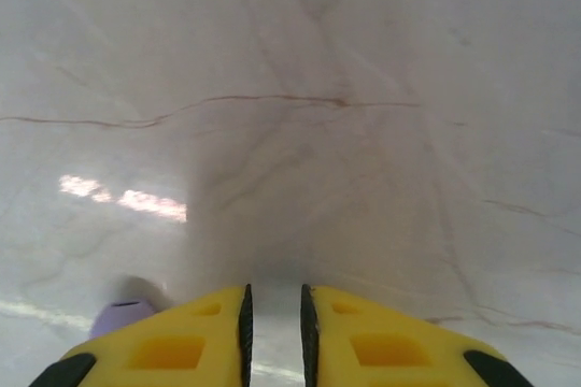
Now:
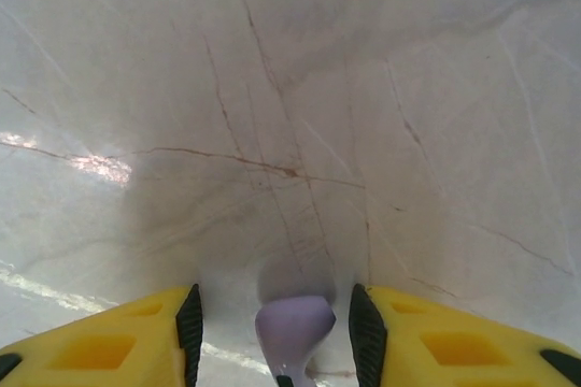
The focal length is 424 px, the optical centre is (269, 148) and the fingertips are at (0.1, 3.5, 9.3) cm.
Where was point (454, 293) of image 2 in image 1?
[537, 211]
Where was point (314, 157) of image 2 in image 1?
[361, 82]
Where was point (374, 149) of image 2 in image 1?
[422, 62]
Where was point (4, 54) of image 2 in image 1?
[53, 32]
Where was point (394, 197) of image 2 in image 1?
[452, 111]
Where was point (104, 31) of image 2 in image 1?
out of view
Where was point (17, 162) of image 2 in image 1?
[77, 138]
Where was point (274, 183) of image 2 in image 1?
[325, 116]
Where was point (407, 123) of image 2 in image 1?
[452, 26]
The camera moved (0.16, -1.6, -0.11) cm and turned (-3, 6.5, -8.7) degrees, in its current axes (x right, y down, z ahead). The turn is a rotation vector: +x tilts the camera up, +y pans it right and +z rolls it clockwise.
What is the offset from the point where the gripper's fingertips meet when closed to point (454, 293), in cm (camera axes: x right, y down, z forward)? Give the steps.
In image 1: (537, 211)
Lens distortion: small
With the camera's turn undone = (537, 211) rotated by (3, -6.5, 8.7) degrees = (462, 219)
Parallax in y = 219 - 293 = -74 px
Pixels from centre = 219 - 148 = 71 px
Depth = (focal length * move down - pixels from centre * move ahead) / parallax = (424 * (-1.6) - 71 * (-0.11)) / (-74) = (-678.4 - (-7.81)) / (-74) = -670.59 / (-74) = 9.1 cm
Right of the camera = (x - centre x) * depth / focal length = (454 - 269) * 9.1 / 424 = 4.0 cm
Down from the camera = (y - centre y) * depth / focal length = (293 - 148) * 9.1 / 424 = 3.1 cm
Offset = (right, down, depth) - fingertips = (4.0, 3.1, 9.1) - (0.1, 3.5, 9.3) = (3.9, -0.4, -0.2) cm
Between the fingers? maybe
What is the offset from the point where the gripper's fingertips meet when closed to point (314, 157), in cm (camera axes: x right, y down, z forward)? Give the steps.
In image 1: (361, 82)
Lens distortion: small
With the camera's turn undone = (361, 82) rotated by (3, -6.5, 8.7) degrees = (323, 72)
Parallax in y = 72 - 157 = -85 px
Pixels from centre = 72 - 148 = -76 px
Depth = (focal length * move down - pixels from centre * move ahead) / parallax = (424 * (-1.6) - (-76) * (-0.11)) / (-85) = (-678.4 - 8.36) / (-85) = -686.76 / (-85) = 8.1 cm
Right of the camera = (x - centre x) * depth / focal length = (314 - 269) * 8.1 / 424 = 0.9 cm
Down from the camera = (y - centre y) * depth / focal length = (157 - 148) * 8.1 / 424 = 0.2 cm
Offset = (right, down, depth) - fingertips = (0.9, 0.2, 8.1) - (0.1, 3.5, 9.3) = (0.8, -3.3, -1.2) cm
Between the fingers? no
